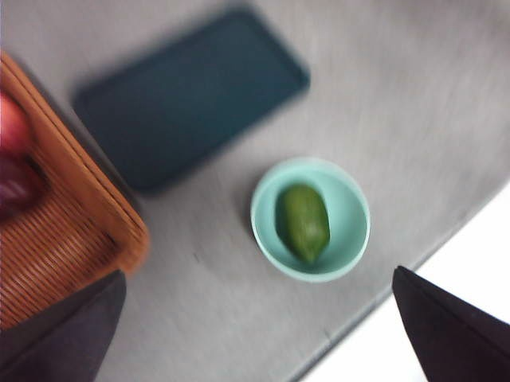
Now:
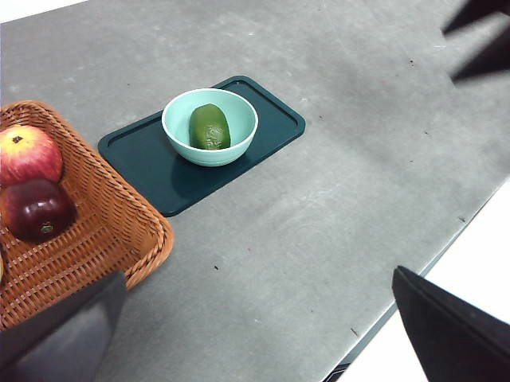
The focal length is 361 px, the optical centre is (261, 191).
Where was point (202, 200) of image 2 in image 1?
[187, 179]
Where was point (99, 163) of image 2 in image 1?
[68, 141]
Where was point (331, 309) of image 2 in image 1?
[307, 312]
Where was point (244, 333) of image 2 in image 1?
[217, 331]
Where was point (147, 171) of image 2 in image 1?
[127, 138]
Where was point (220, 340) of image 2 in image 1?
[193, 336]
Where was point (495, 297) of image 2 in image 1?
hidden
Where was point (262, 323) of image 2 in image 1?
[236, 322]
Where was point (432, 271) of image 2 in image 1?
hidden
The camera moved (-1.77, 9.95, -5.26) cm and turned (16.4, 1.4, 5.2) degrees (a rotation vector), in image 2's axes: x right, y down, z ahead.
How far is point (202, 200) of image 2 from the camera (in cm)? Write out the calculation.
Same point in image 1: (187, 179)
Lens distortion: small
With the camera's turn undone = (187, 179) rotated by (-16.4, -1.4, -5.2) degrees = (179, 292)
Parallax in y = 292 − 200 = 92 px
Pixels from centre = 292 − 191 = 101 px
Depth = (focal length × move down − pixels from centre × move ahead) / parallax = (361 × 9.95 − 101 × (-5.26)) / 92 = (3591.95 − (-531.26)) / 92 = 4123.21 / 92 = 44.8 cm
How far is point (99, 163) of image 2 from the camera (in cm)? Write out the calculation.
Same point in image 1: (68, 141)
Lens distortion: small
With the camera's turn undone = (68, 141) rotated by (-16.4, -1.4, -5.2) degrees = (56, 264)
Parallax in y = 264 − 163 = 101 px
Pixels from centre = 264 − 191 = 73 px
Depth = (focal length × move down − pixels from centre × move ahead) / parallax = (361 × 9.95 − 73 × (-5.26)) / 101 = (3591.95 − (-383.98)) / 101 = 3975.93 / 101 = 39.4 cm
